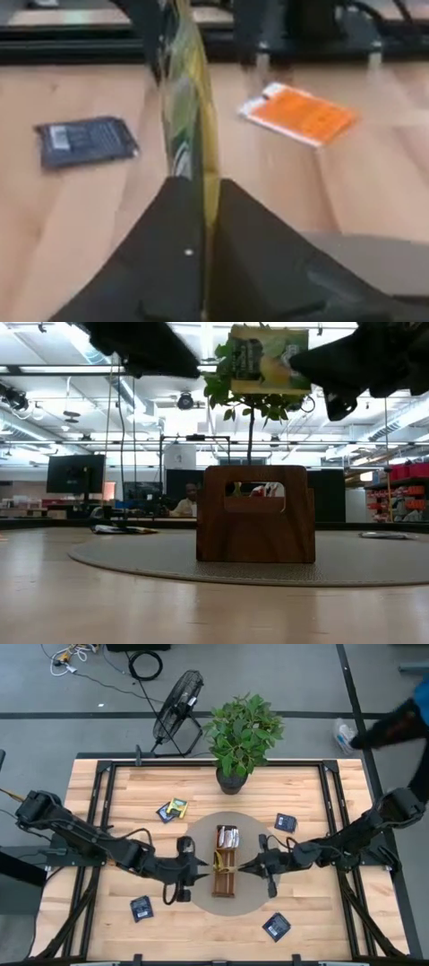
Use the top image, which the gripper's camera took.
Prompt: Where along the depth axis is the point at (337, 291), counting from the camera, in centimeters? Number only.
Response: 6.9

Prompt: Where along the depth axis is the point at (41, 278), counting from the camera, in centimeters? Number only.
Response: 34.0

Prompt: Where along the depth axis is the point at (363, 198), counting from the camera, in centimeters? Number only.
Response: 41.1

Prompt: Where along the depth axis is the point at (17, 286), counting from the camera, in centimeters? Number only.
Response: 33.6

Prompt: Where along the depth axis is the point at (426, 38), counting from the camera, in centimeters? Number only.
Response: 61.5

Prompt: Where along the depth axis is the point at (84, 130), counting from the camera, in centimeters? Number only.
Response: 47.3

